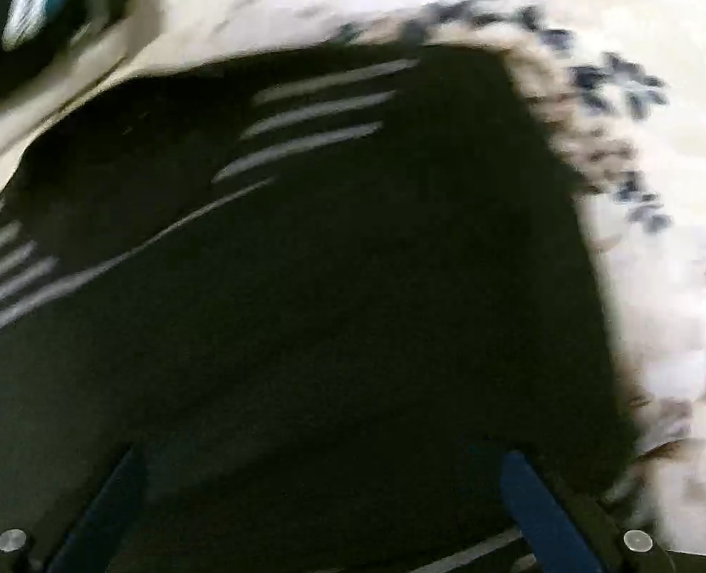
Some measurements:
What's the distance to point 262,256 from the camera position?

About 19.9 cm

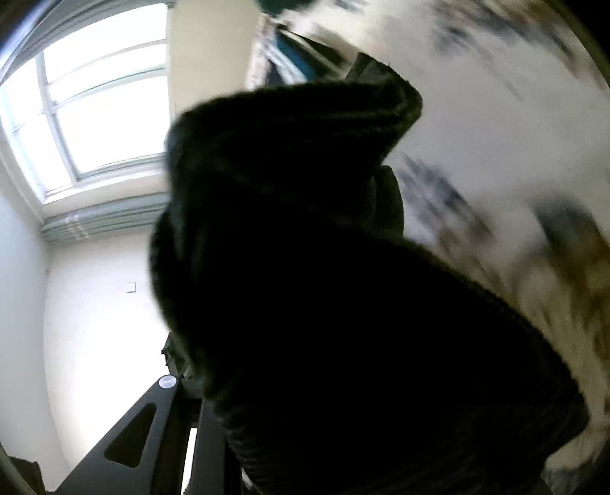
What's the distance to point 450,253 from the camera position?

About 15.7 cm

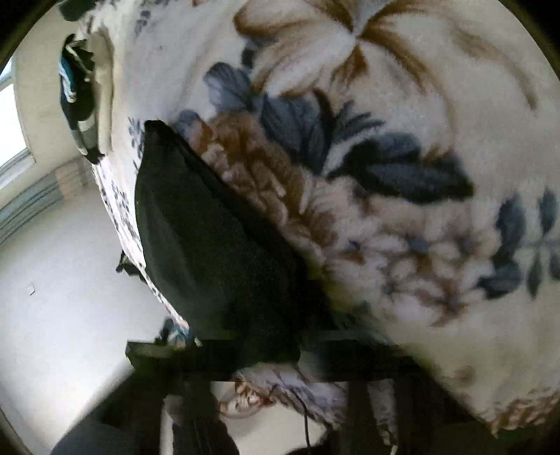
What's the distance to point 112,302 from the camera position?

About 143.8 cm

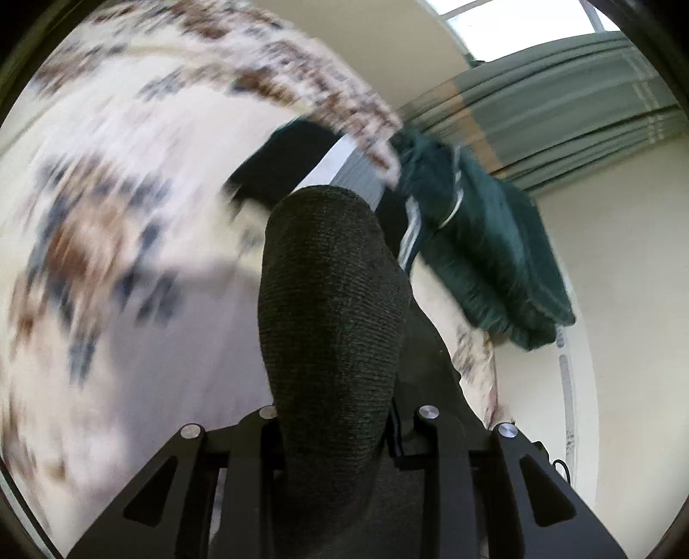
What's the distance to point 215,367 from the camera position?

About 22.3 cm

